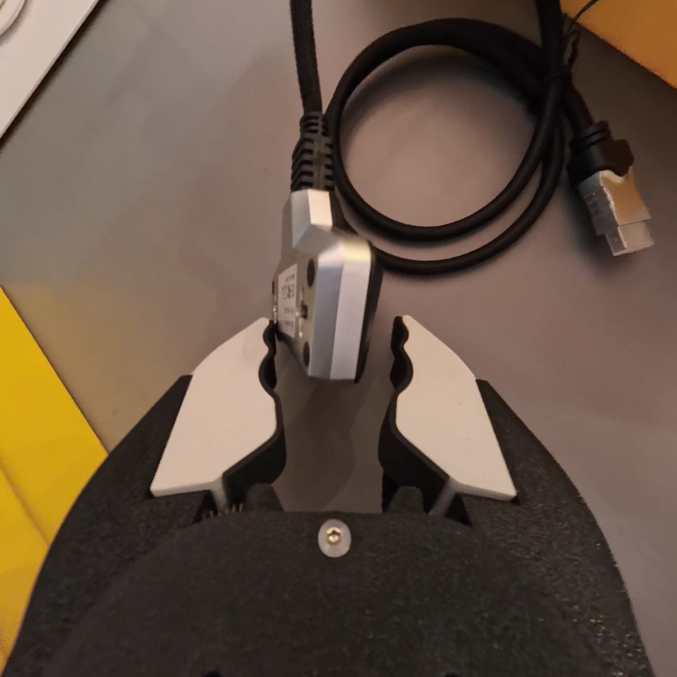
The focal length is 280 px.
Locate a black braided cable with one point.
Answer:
[306,73]

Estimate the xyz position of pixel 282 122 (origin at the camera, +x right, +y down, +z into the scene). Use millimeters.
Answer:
(-33, -126, 166)

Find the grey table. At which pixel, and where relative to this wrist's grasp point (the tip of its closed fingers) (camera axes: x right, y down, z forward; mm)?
(146, 183), offset (-122, -91, 39)

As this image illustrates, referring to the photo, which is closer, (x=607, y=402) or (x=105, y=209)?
(x=607, y=402)

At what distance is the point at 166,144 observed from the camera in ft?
0.592

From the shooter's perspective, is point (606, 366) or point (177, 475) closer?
point (177, 475)

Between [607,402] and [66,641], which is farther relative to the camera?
[607,402]

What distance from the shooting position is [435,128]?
5.89 inches

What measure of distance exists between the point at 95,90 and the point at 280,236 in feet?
0.554

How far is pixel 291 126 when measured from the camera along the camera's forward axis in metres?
0.165

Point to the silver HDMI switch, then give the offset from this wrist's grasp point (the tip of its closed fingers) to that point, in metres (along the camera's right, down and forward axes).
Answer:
[339, 311], offset (0.001, 0.002, -0.073)

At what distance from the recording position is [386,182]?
0.154 meters

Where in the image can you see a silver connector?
(311,216)

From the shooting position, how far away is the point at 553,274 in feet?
0.457

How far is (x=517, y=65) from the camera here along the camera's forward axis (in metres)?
0.133

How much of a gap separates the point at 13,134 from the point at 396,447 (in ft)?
1.085

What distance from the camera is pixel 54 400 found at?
18.1cm

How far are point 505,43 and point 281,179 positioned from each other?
0.126 m

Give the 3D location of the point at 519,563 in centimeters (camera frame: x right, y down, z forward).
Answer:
(3.2, 4.0, 5.0)

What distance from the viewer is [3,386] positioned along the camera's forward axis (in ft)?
0.531

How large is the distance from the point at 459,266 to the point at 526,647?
134 millimetres
